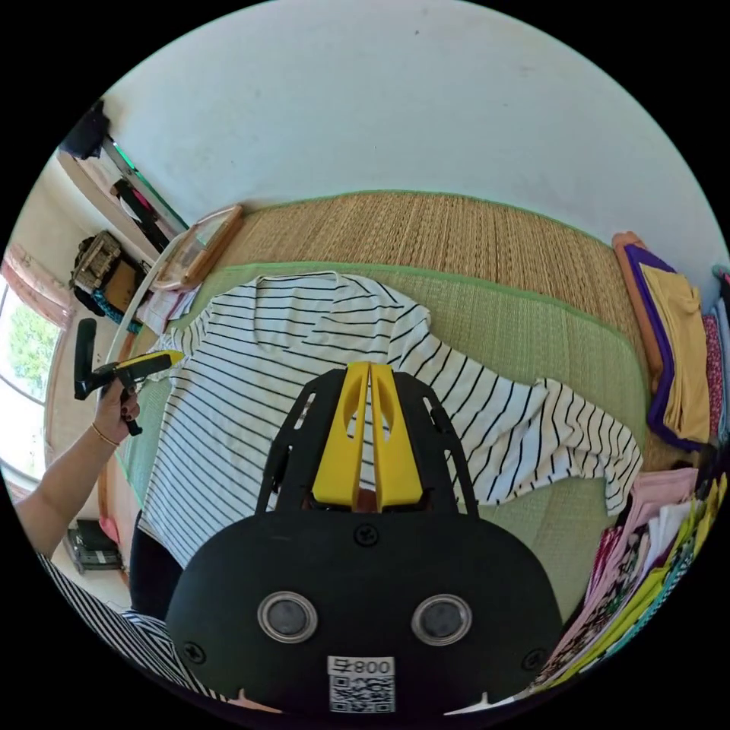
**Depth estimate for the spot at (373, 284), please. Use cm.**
31.1 cm

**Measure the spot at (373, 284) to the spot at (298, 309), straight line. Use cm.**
13.0 cm

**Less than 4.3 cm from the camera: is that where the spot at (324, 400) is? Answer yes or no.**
no

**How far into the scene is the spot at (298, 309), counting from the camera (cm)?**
33.5 cm

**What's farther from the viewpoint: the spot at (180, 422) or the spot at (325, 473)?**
the spot at (180, 422)

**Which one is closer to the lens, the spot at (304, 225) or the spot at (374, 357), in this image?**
the spot at (374, 357)

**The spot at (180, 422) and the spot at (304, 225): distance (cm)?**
51.8 cm

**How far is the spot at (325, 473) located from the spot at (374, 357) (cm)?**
22.3 cm

